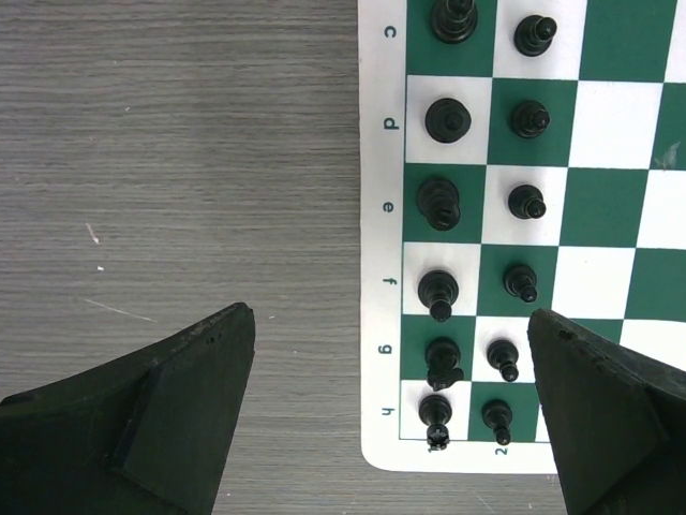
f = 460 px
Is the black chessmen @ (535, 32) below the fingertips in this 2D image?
No.
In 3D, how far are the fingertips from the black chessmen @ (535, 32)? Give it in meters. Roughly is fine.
About 0.12 m.
